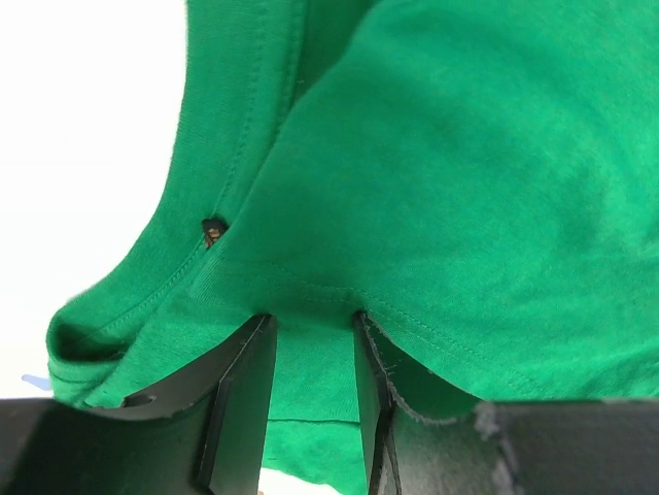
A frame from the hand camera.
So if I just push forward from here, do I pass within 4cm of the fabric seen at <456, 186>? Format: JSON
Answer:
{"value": false}
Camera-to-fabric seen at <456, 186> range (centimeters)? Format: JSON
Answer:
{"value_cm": 12.6}
